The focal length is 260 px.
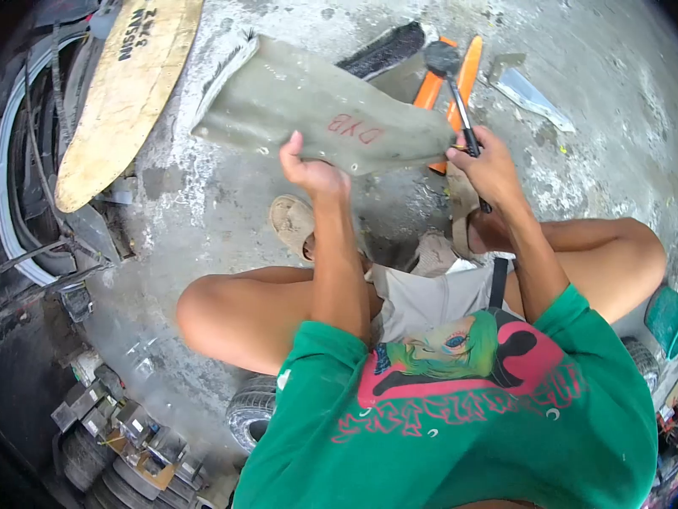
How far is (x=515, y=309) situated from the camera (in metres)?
0.344

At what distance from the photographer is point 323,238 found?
0.345m

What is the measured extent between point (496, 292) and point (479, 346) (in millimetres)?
128

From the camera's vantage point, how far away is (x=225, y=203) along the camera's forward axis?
737mm

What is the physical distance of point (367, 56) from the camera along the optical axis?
1.575 ft

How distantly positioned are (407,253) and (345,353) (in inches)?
16.30

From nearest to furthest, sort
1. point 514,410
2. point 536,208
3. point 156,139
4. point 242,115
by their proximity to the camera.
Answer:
point 514,410 → point 242,115 → point 536,208 → point 156,139

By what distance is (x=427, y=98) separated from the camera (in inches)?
19.88

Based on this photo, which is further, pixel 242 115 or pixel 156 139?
pixel 156 139

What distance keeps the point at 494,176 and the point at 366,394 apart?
1.022 ft

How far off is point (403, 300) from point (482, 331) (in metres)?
0.156

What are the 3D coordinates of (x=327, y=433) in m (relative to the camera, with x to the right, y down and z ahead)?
(-0.013, 0.168, 0.204)

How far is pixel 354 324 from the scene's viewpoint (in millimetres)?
340

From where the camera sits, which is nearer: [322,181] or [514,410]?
[514,410]

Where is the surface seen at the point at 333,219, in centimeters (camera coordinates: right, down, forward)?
(-0.7, -4.7, 34.2)

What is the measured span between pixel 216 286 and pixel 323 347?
18.5 cm

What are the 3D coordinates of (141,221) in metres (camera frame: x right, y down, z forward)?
(-0.800, -0.144, 0.825)

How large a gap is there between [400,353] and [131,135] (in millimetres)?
925

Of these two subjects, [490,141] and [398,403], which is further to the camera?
[490,141]

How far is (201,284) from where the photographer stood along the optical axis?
0.363m

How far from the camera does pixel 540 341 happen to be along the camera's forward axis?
21.8 cm

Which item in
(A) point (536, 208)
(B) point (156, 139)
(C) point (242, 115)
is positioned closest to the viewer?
(C) point (242, 115)

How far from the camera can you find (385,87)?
531 millimetres
